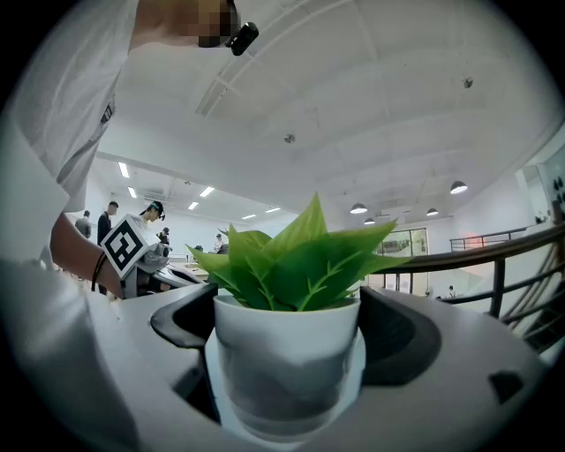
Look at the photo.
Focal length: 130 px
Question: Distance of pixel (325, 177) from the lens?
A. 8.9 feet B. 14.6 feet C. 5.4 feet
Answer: B.

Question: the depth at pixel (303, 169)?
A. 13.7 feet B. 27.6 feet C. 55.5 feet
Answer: A.

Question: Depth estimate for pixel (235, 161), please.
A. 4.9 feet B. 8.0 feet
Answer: B.

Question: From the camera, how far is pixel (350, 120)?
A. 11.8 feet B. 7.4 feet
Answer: B.

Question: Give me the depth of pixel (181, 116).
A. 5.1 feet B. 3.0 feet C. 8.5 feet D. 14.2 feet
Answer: A.

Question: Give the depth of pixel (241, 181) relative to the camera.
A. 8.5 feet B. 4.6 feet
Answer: A.

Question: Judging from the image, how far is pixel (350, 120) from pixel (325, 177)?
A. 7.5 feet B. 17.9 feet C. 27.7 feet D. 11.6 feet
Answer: A.

